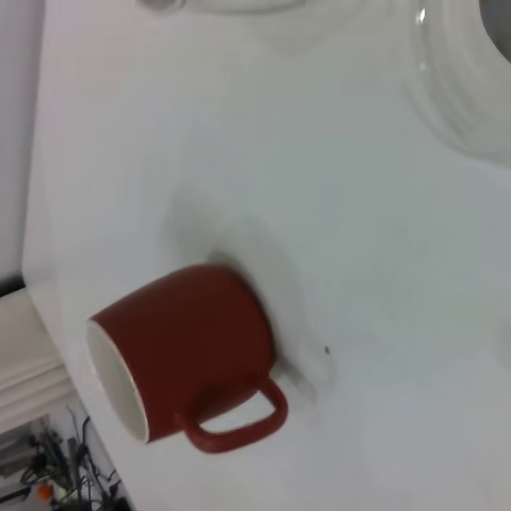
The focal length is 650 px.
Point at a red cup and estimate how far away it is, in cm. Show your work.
Position in the image: (182, 350)
Edges: (155, 281), (225, 450)
Span in pixels = √((225 - 155)² + (450 - 281)²) = 183 px
Physical span ≈ 11.0 cm
Depth = focal length × physical span / span in pixels = 650 × 11.0 / 183 = 39.1 cm
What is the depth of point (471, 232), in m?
0.247
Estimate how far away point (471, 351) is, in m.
0.270
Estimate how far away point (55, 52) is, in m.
0.514
